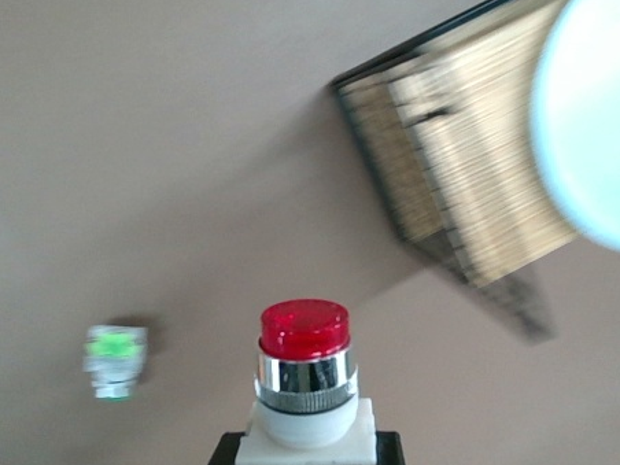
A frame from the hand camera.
viewer distance to the red button at x=306, y=380 - 13.6 cm.
required jaw opening for the red cap at x=305, y=331 - 2.3 cm.
the red cap at x=305, y=331 camera range - 13.6 cm.
